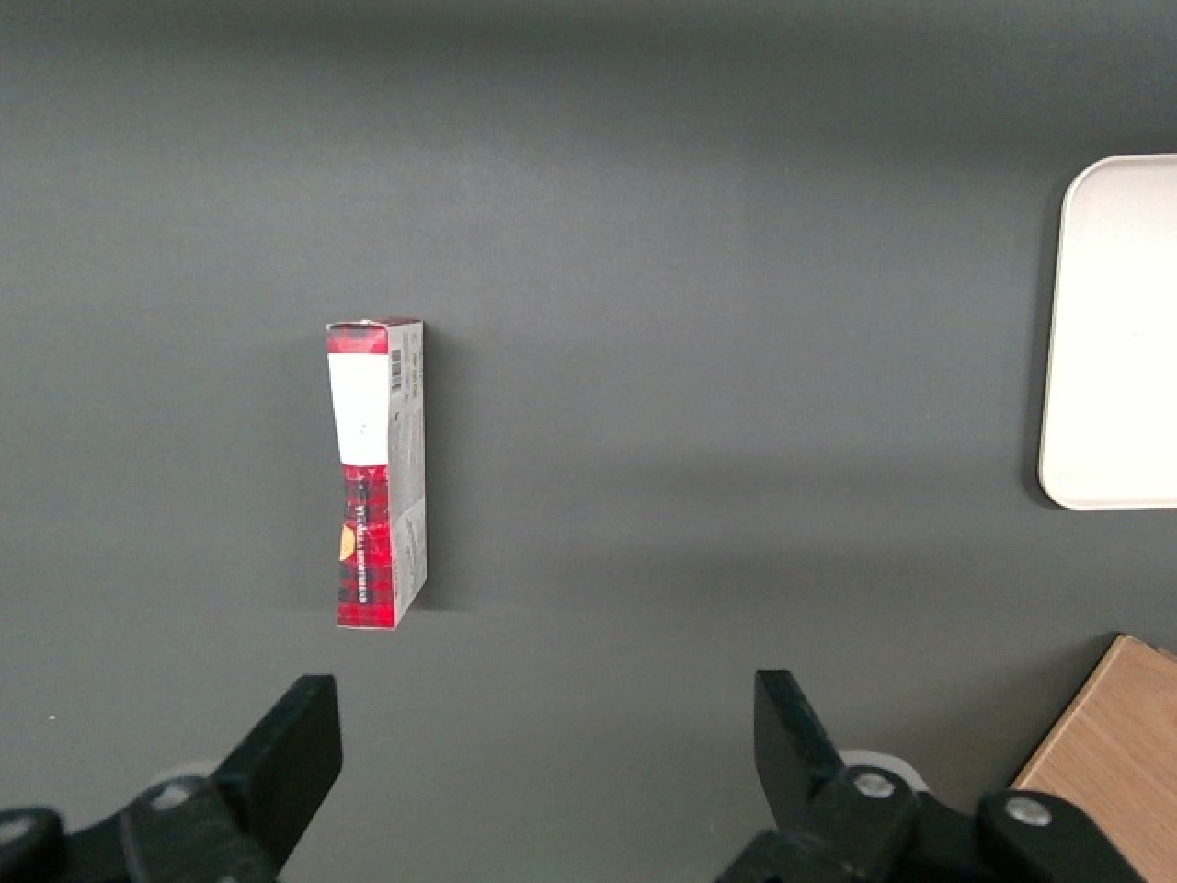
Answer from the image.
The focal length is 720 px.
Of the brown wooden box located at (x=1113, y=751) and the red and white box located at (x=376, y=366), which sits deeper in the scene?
The brown wooden box.

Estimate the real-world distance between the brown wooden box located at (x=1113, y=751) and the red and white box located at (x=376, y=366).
60.2cm.

